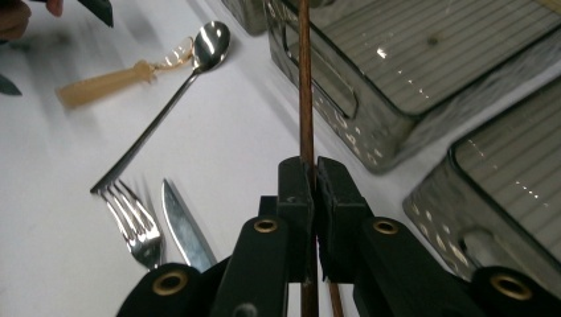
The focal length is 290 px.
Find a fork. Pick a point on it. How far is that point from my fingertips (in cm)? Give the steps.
Where the fingertips would meet: pixel (303, 175), depth ≈ 11.2 cm
Fork: pixel (139, 227), depth ≈ 20.2 cm
Forward = object depth - fingertip depth = 20.2 - 11.2 = 9.0 cm
Right of the fingertips ≈ -10.8 cm
Down from the fingertips ≈ 4.3 cm
Distance = √(forward² + right² + down²) = √(9.0² + (-10.8)² + 4.3²) = 14.7 cm
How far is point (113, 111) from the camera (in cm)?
25.5
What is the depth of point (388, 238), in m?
0.066
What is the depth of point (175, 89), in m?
0.260
